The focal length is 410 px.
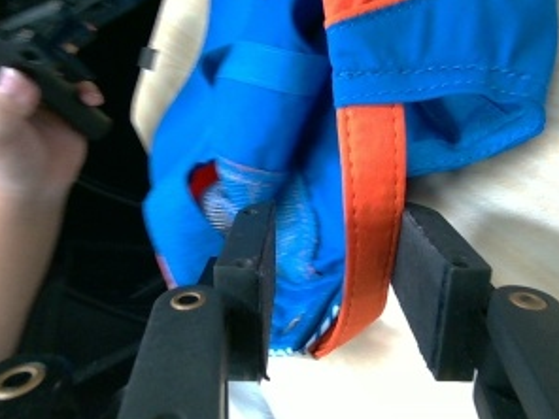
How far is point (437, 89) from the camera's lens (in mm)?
79

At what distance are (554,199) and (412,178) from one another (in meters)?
0.044

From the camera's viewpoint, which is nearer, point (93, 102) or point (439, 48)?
point (439, 48)

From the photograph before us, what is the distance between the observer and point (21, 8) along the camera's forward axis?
0.261 meters

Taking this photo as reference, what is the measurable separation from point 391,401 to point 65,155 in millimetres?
277

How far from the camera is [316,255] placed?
153 mm

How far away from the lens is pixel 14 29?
23.7cm

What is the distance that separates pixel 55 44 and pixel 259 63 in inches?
6.51

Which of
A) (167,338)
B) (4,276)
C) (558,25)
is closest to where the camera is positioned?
(167,338)

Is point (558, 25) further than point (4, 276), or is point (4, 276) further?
point (4, 276)

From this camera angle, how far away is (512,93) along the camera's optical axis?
78 mm

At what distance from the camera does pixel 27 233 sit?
32.8cm

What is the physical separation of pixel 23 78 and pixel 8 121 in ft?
0.098

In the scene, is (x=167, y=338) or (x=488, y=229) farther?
(x=488, y=229)

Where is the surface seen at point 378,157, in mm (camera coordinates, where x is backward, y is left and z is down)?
(-87, -21, -11)

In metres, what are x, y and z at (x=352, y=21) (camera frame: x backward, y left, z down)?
(-0.078, -0.014, -0.036)

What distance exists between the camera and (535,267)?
0.308 feet

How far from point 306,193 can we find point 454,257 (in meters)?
0.095

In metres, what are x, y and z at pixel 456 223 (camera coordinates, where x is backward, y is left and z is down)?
(-0.111, -0.049, 0.004)

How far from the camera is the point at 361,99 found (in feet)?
0.269

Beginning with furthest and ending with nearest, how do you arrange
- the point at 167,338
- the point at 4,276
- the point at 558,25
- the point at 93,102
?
the point at 4,276, the point at 93,102, the point at 558,25, the point at 167,338

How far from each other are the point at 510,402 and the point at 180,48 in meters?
0.347

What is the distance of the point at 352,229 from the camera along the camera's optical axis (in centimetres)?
9.2
